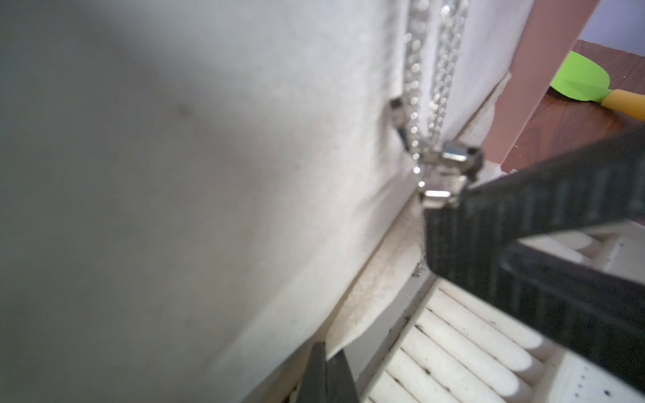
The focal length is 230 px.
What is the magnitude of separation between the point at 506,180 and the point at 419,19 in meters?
0.041

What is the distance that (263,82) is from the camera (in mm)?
35

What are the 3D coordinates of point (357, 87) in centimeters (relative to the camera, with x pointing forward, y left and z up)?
(4.4, -0.7, 2.3)

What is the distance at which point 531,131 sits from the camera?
0.803ft

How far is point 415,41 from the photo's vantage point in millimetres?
49

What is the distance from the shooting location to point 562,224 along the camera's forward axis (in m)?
0.049

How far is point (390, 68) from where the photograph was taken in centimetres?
4.8

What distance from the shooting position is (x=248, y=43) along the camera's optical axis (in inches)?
1.25

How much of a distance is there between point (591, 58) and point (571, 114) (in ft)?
0.420

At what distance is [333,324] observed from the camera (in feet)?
0.356

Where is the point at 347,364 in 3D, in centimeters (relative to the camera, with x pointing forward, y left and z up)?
(7.8, -0.8, -4.8)

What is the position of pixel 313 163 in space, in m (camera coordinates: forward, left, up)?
(0.046, 0.002, 0.010)

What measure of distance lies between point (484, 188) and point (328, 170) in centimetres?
4.3

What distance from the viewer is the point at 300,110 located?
40 mm

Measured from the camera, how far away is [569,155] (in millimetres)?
47
